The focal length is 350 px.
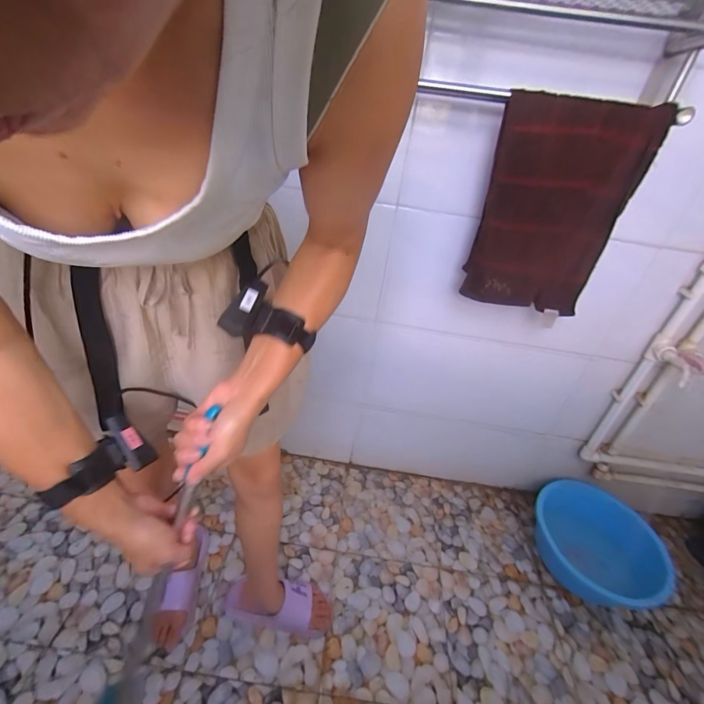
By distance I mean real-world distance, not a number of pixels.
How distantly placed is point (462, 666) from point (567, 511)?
0.528 metres

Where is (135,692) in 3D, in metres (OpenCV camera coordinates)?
(-0.458, 0.720, 0.732)

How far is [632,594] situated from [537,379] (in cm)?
58.2

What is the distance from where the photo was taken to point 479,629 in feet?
2.971

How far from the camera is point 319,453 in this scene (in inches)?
50.36

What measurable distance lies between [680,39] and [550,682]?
131.6 centimetres

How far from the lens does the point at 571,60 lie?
2.099 ft

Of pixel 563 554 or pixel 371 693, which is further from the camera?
pixel 563 554

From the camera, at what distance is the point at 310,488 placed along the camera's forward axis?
118.1 centimetres

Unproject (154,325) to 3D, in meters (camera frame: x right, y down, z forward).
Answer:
(-0.252, -0.033, 0.442)

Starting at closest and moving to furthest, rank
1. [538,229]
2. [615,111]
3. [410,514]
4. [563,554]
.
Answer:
[615,111] < [538,229] < [563,554] < [410,514]

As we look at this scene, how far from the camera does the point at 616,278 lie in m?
0.862

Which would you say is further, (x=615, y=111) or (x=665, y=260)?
(x=665, y=260)

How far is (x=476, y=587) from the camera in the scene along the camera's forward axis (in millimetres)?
988

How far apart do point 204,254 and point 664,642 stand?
1.430m

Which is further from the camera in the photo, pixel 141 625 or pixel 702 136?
pixel 141 625

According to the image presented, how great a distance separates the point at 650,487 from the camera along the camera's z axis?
3.541 ft

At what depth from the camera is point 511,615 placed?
0.940 meters

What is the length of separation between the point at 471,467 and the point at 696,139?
1.041 metres

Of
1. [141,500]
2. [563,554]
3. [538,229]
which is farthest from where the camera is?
[563,554]

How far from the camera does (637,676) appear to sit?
85.9 cm

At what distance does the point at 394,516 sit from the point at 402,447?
242 millimetres

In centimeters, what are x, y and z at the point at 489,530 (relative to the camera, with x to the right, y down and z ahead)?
(45.3, 58.6, 113.8)
